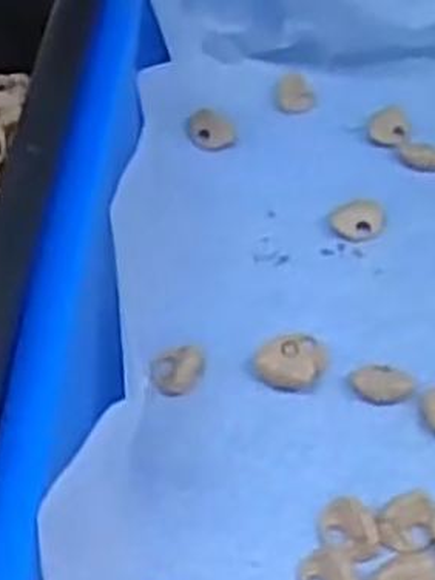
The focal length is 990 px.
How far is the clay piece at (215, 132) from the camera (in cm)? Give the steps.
Edges: (186, 129), (236, 129)
Physical size ≈ 2.3 cm
Size in pixels = 236 - 186 = 50 px
Depth = focal length * physical size / size in pixels = 990 * 2.3 / 50 = 45.5 cm
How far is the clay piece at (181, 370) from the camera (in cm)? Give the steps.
Edges: (149, 370), (204, 369)
Physical size ≈ 2.1 cm
Size in pixels = sqrt((204 - 149)^2 + (370 - 369)^2) = 55 px
Depth = focal length * physical size / size in pixels = 990 * 2.1 / 55 = 37.8 cm
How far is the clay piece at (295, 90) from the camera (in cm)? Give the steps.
Edges: (294, 72), (294, 114)
Physical size ≈ 2.0 cm
Size in pixels = 114 - 72 = 42 px
Depth = focal length * physical size / size in pixels = 990 * 2.0 / 42 = 47.1 cm
